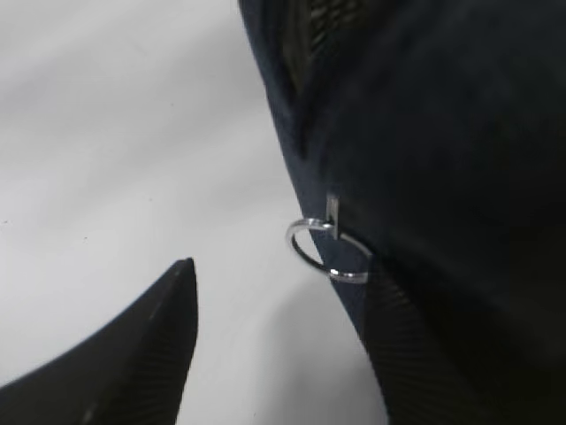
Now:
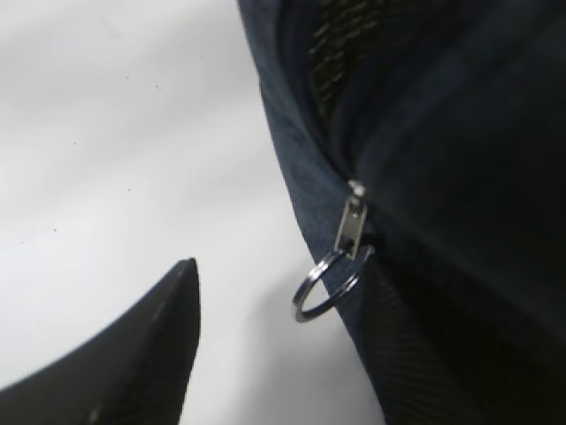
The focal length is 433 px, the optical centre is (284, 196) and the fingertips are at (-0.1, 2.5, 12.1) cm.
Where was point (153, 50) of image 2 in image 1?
[172, 68]
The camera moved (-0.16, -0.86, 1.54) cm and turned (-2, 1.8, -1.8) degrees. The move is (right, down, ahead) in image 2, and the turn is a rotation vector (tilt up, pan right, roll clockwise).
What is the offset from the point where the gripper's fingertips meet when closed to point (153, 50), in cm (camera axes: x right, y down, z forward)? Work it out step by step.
Match in image 1: (172, 68)
Lens distortion: small
Corrected for the turn = (172, 68) rotated by (2, -1.8, 1.8) degrees = (160, 46)
Shift in x = 160 - 153 = 7 px, too small to triangulate
Estimated depth ≈ 28.0 cm
Right of the camera ≈ -8.4 cm
Down from the camera ≈ -9.3 cm
From the fingertips = (right, down, depth) - fingertips = (-8.4, -9.3, 28.0) - (-0.1, 2.5, 12.1) = (-8.3, -11.8, 15.9) cm
If I closed now, would that point be between the fingertips? no
